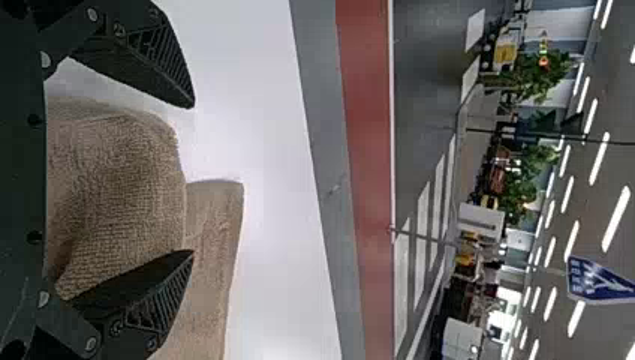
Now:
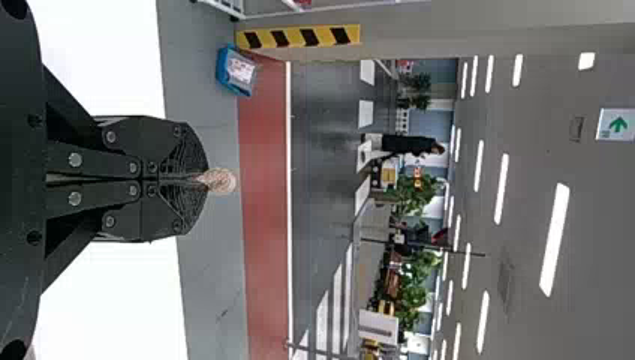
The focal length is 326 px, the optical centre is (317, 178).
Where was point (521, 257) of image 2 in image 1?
out of view
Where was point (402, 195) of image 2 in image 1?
[520, 78]
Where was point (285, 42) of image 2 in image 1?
out of view
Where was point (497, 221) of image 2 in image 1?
out of view
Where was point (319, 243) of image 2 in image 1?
[422, 131]
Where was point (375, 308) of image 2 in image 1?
[476, 202]
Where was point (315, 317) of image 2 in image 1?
[416, 206]
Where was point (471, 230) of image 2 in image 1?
[614, 114]
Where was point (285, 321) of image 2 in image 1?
[388, 208]
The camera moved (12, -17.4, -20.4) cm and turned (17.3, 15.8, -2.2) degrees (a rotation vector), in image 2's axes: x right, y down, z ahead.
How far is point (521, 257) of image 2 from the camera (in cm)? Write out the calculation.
Same point in image 1: out of view, so can't triangulate
Depth ~ 455.0 cm
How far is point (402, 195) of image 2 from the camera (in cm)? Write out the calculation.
Same point in image 1: (520, 78)
Lens distortion: small
With the camera's turn undone = (520, 78) rotated by (-17.3, -15.8, 2.2) degrees = (407, 190)
Disparity in x = 407 - 402 = 5 px, too small to triangulate
Depth ~ 895.3 cm
